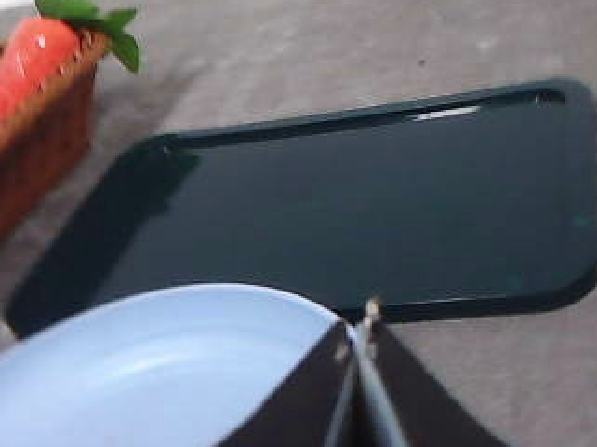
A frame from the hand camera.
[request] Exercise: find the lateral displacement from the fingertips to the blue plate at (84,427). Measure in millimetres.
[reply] left: 100 millimetres
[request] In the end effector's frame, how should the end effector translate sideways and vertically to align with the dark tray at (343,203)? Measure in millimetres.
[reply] left: 7 millimetres, down: 79 millimetres
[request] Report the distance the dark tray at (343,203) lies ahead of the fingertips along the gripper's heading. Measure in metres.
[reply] 0.253 metres
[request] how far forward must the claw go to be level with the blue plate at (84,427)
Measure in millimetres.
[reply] 151 millimetres
